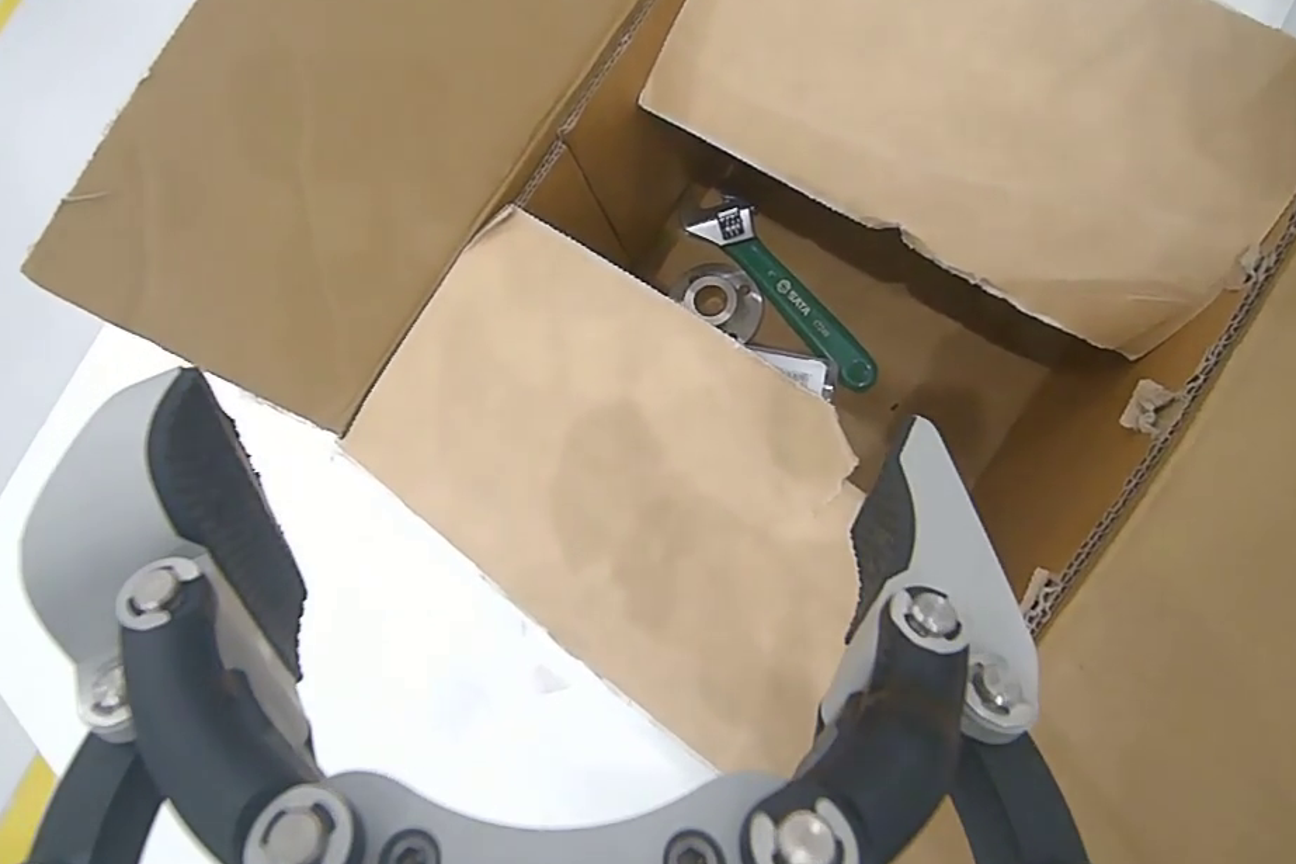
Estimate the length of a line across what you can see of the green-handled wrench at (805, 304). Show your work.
Real size ≈ 13.5 cm
Endpoints: (708, 208), (877, 375)
Size in the image = sqrt((877 - 708)^2 + (375 - 208)^2) = 238 px
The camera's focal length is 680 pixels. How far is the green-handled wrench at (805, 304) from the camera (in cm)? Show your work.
Distance = focal length * real size / size in the image = 680 * 13.5 / 238 = 38.6 cm
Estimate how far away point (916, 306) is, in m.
0.361
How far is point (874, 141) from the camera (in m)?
0.255
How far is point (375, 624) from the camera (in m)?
0.417
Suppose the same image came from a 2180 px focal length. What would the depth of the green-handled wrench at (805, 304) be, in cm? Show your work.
Distance = focal length * real size / size in the image = 2180 * 13.5 / 238 = 123.7 cm
